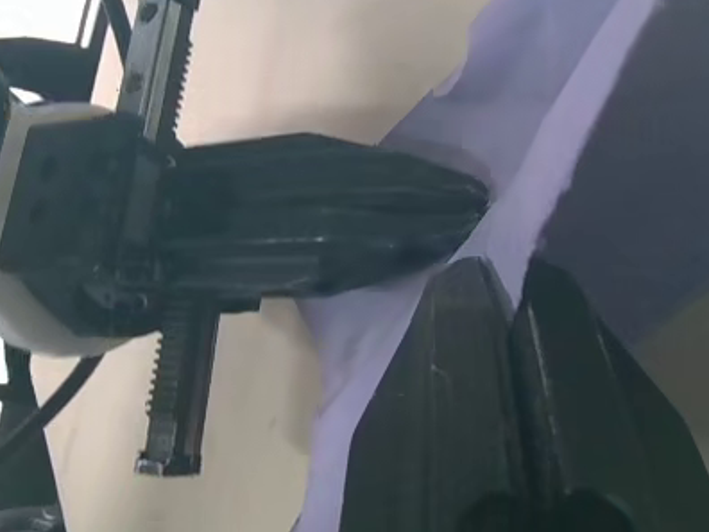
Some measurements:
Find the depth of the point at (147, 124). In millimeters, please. Around 167 millimeters.
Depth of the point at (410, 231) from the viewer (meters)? Around 0.132 meters.
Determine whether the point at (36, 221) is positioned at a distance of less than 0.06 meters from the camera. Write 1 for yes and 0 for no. 0
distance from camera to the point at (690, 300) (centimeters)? Around 9.3 centimeters.
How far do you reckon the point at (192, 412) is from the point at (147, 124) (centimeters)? Around 6.8 centimeters.
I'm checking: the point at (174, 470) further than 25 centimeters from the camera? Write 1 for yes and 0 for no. 0
